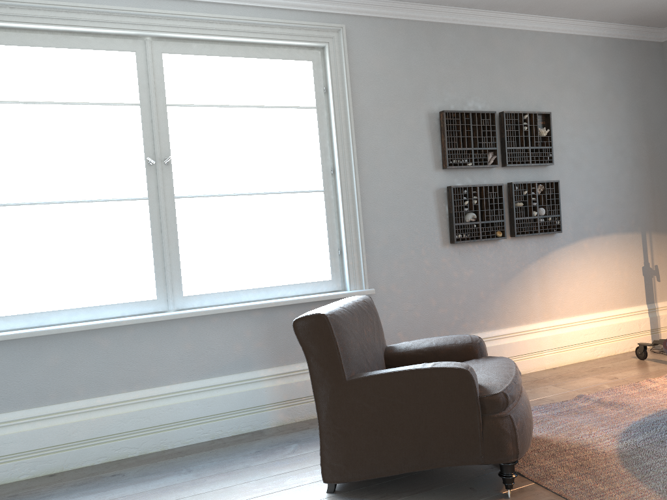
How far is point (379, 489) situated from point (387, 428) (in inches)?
12.9

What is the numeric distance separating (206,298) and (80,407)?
0.91 m

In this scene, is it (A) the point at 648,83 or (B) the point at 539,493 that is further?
(A) the point at 648,83

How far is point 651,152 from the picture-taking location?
16.6 ft

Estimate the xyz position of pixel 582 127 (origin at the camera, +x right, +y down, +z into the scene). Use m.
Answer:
(2.05, -0.97, 4.74)

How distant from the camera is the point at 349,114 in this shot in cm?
387

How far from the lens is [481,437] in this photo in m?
2.28

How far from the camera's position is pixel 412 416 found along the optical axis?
236cm

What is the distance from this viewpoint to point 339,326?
251 cm

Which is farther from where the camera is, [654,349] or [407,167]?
[654,349]

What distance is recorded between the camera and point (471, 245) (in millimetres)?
4260

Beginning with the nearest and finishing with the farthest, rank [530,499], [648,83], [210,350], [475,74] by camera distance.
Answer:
[530,499] < [210,350] < [475,74] < [648,83]

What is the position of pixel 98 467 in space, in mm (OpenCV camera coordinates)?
(-1268, 1194, 3112)

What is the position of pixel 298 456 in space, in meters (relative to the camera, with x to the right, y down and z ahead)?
(-0.19, 1.10, 3.02)

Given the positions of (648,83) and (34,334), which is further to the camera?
(648,83)

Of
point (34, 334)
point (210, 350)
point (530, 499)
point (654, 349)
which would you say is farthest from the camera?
point (654, 349)

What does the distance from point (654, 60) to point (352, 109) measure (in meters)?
3.08

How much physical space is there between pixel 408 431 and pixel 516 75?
3.18 metres

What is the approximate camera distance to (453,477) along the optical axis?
257cm

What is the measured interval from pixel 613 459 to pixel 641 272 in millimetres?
2836

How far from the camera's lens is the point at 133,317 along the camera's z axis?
3.29 meters

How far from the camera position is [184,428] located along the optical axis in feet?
11.0

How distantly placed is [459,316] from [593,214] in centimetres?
155
